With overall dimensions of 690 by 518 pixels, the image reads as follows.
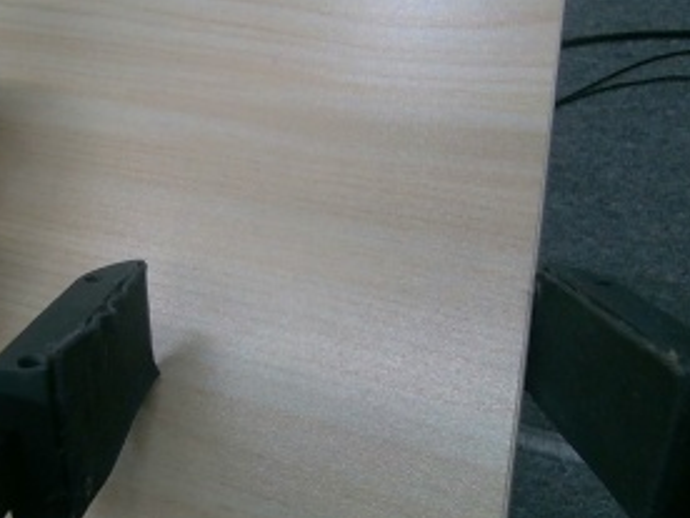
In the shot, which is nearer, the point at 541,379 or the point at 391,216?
the point at 541,379

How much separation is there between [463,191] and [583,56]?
1080 millimetres

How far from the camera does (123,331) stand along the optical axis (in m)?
0.08

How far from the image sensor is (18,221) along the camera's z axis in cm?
12.3

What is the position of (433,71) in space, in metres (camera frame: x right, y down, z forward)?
(0.021, -0.045, 0.132)

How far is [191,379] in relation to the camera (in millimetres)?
103

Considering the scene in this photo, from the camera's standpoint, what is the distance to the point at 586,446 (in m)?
0.08

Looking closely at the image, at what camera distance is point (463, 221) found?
11.4 cm

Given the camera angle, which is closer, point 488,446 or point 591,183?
point 488,446

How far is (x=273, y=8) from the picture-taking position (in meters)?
0.15

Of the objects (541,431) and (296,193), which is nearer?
(296,193)

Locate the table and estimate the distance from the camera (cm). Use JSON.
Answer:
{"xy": [323, 143], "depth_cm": 12.5}

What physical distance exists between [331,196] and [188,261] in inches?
1.34

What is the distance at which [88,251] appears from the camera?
118mm

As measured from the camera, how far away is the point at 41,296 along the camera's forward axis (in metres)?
0.11

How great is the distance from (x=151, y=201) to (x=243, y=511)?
0.230 ft

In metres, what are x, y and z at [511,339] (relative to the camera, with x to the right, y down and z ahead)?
(0.028, 0.014, 0.096)

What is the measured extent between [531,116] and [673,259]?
0.86 meters
